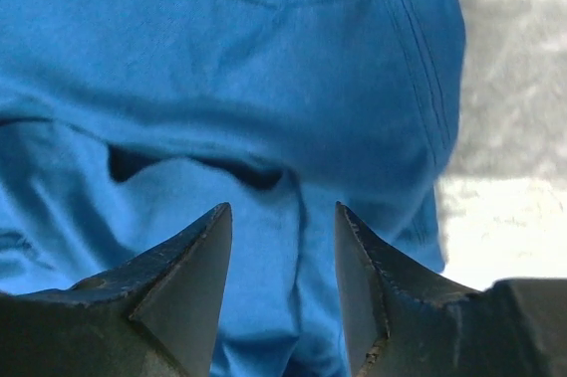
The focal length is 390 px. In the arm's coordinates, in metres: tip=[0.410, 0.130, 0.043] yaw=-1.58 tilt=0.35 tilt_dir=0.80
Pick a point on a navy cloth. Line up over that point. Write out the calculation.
Navy cloth: pixel (163, 74)
Going straight down, the gripper lands at: (295, 180)
Offset right in the picture ≈ -0.052 m
Offset up in the picture ≈ 0.042 m
Picture right, in the arm's axes = (cos(yaw), sin(yaw)) = (cos(-1.58), sin(-1.58)) = (-0.009, -1.000)
Picture up, in the arm's axes = (-sin(yaw), cos(yaw)) = (1.000, -0.009)
Move = offset right × picture right + offset up × picture up = -0.052 × (-0.009, -1.000) + 0.042 × (1.000, -0.009) = (0.042, 0.052) m
New position = tip + move = (0.410, 0.130) + (0.042, 0.052) = (0.452, 0.182) m
Length of the move = √(0.042² + 0.052²) = 0.067 m
Lined up before the move (within 0.02 m)? 0.067 ≥ 0.02, so no
